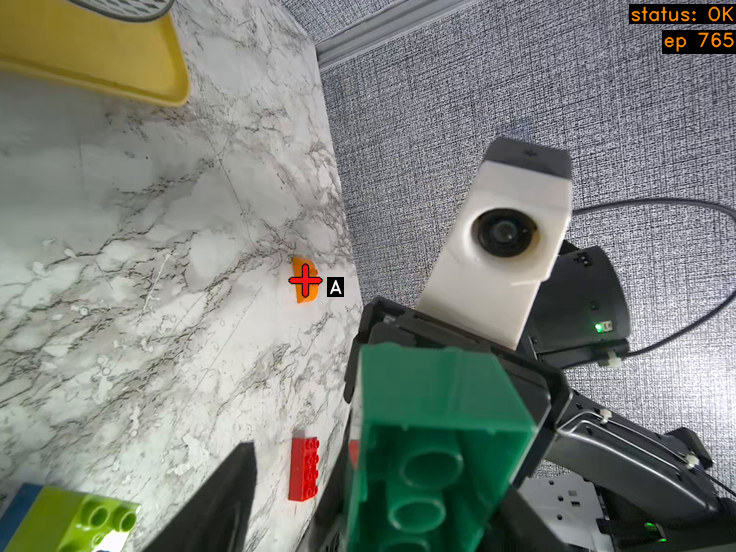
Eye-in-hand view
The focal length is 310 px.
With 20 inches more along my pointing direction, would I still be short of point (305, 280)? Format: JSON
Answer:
{"estimate": false}
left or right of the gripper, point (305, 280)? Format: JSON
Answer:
{"estimate": "left"}
